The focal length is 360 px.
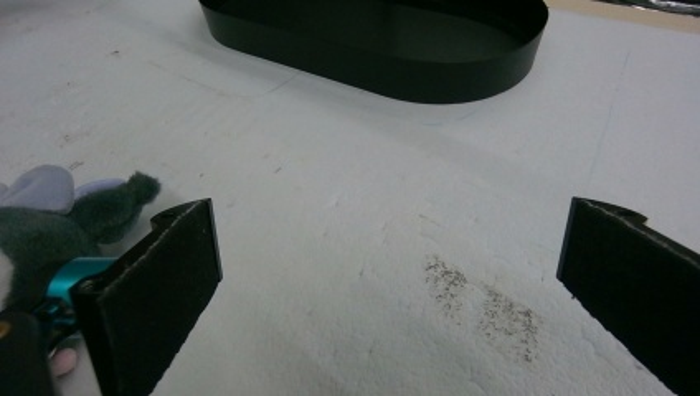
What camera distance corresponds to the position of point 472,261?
159mm

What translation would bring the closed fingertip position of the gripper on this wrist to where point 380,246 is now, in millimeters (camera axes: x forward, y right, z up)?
(55, 6, -16)

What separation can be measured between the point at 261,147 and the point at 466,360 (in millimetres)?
157

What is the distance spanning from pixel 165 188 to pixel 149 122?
69 mm

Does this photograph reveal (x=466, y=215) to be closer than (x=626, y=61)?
Yes

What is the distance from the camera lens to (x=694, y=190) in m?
0.18

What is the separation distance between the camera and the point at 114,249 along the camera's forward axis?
174mm

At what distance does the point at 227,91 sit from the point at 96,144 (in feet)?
0.30

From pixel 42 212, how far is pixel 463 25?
1.009ft

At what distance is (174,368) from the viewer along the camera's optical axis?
137 mm

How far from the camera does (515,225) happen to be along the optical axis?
0.17 metres

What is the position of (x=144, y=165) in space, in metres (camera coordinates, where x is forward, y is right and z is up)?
(0.214, -0.123, 0.019)

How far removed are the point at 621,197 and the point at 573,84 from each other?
0.10 m

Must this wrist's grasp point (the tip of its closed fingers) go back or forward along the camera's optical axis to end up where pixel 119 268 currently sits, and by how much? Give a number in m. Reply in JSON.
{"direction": "back", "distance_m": 0.050}

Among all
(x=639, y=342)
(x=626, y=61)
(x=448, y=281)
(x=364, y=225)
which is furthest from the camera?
(x=626, y=61)

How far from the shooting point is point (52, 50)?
0.32 metres

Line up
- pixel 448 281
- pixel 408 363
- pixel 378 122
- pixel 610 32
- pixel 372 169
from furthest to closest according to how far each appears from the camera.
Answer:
pixel 610 32, pixel 378 122, pixel 372 169, pixel 448 281, pixel 408 363

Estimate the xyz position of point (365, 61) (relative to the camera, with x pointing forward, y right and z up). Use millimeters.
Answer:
(232, 10, 88)

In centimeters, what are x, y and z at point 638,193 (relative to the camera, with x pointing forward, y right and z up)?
(17.8, 14.4, 0.2)

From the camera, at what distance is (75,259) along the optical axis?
0.13 metres

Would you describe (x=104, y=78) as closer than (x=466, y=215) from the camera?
No

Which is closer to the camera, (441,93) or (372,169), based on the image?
(372,169)

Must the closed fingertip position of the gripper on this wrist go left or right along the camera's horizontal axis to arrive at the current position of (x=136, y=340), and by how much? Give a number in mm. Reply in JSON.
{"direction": "left", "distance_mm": 45}

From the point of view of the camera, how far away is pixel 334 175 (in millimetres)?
199

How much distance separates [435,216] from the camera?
17.6 centimetres

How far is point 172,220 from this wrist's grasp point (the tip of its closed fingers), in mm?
59

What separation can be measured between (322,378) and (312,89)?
18.8cm
